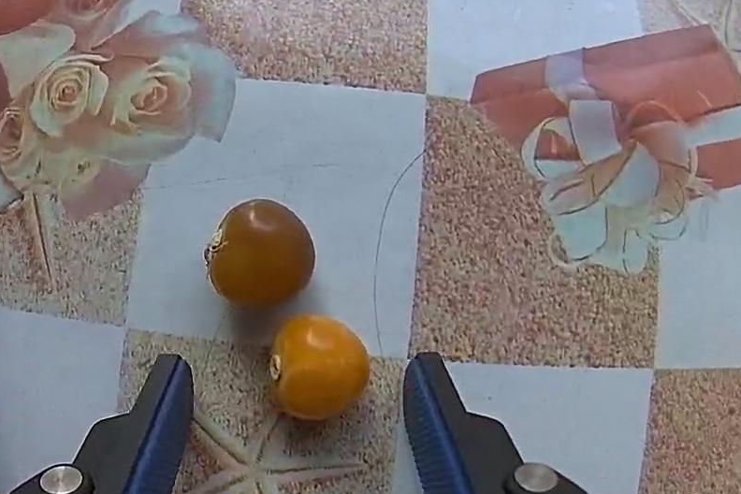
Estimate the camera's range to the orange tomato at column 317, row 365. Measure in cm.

about 11.1 cm

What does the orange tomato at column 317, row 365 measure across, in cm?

about 2.1 cm

